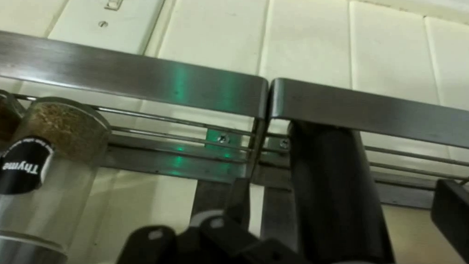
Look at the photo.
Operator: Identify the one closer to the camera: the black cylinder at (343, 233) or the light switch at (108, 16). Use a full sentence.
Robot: Comparing how far the black cylinder at (343, 233) and the light switch at (108, 16) are from the camera, the nearer is the black cylinder.
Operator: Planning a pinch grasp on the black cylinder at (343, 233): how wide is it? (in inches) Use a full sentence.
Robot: Edge to edge, the black cylinder at (343, 233) spans 1.4 inches.
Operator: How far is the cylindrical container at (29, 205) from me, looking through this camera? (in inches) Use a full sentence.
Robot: The camera's distance to the cylindrical container at (29, 205) comes out to 6.0 inches.
